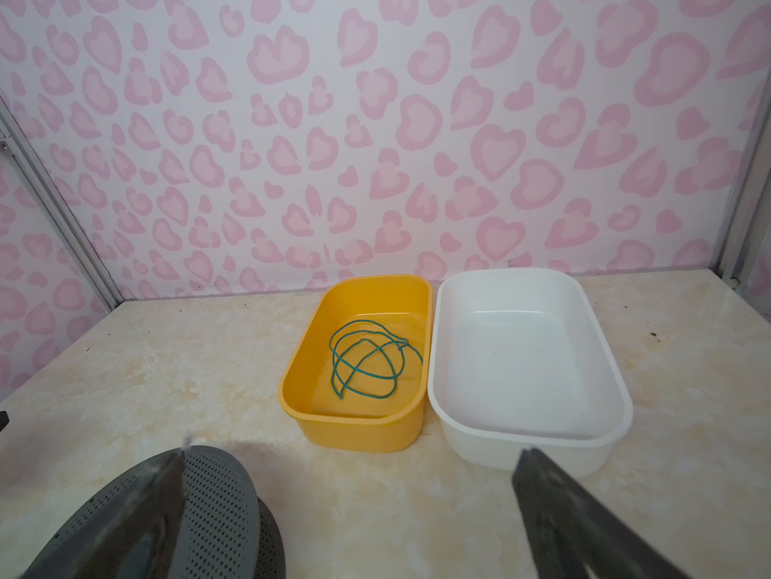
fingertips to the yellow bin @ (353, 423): 24.0cm
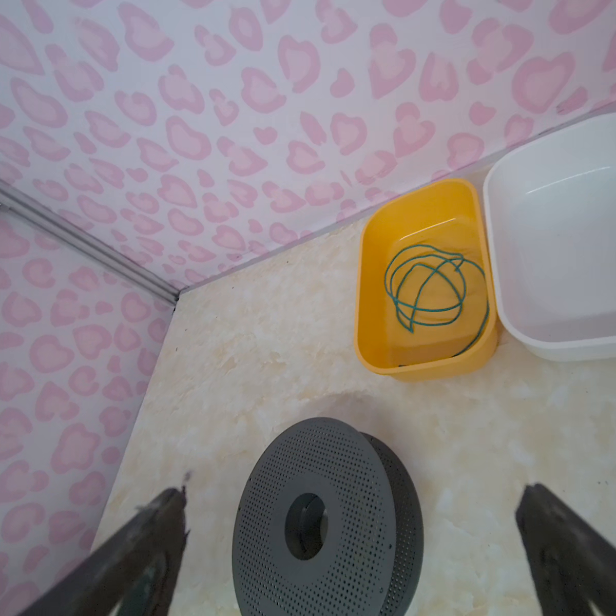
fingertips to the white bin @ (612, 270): 38.7cm
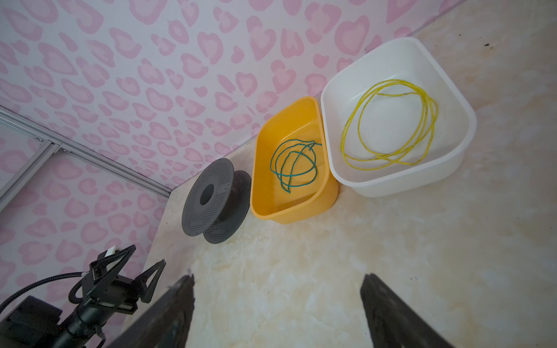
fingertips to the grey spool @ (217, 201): 37.9cm
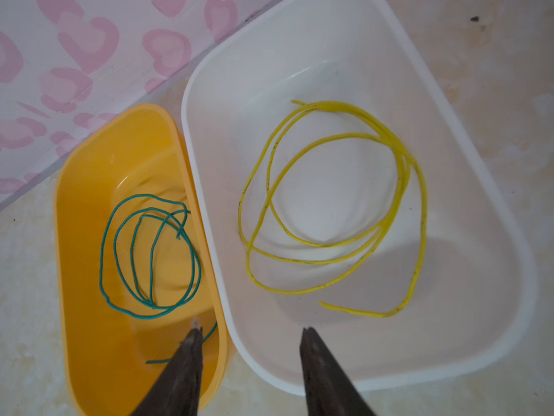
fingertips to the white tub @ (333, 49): 22.9cm
